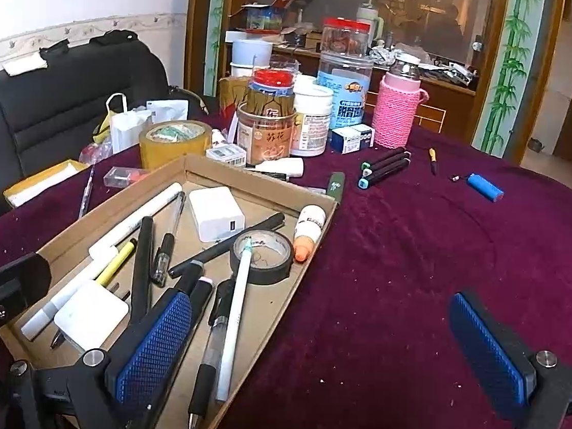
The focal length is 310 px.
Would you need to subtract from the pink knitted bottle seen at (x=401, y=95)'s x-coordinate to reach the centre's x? yes
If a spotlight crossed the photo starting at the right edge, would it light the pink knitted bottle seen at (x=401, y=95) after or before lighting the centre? before
